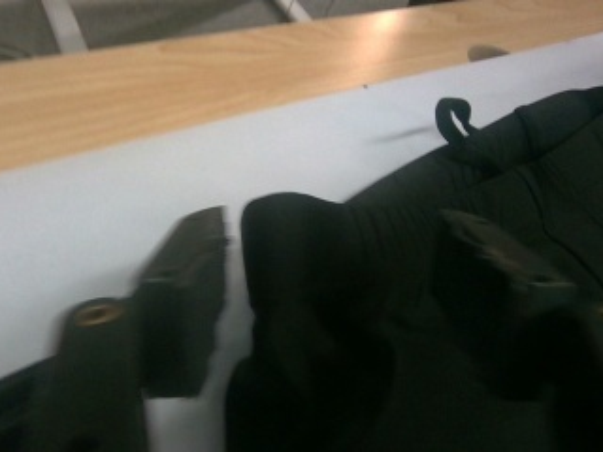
> Am I right that the point at (473, 255) is closer to the camera than the point at (370, 98), or not? (Y/N)
Y
> what is distance of the point at (539, 136) to the camera
19.9 cm
> What is the true 3D distance from the point at (539, 136) to the point at (522, 74)?
9.5 cm
> If I'm looking through this camera, how far away is the point at (189, 245)?
8.2 cm
> Now find how far the point at (370, 98) is from the point at (449, 341).
14.4 cm
> Please give distance of the point at (473, 255) from the point at (85, 63).
23.3 cm
> is the point at (449, 341) closer than 15 cm to the camera
(Y/N)
Y
